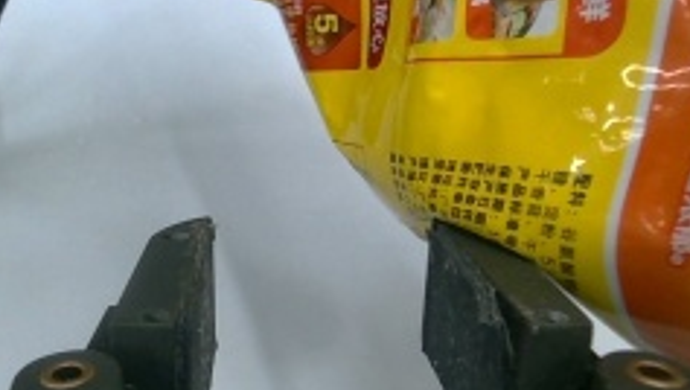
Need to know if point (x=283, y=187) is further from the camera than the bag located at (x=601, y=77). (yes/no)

yes

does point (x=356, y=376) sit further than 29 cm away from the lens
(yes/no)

no

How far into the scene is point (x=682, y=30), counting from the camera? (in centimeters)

That's 7.9 cm.

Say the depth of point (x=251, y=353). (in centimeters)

The camera is 19.5 cm from point (x=251, y=353).

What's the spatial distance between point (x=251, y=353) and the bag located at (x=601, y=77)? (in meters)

Somewhere around 0.143 m.

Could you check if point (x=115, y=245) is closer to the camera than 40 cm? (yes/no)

yes

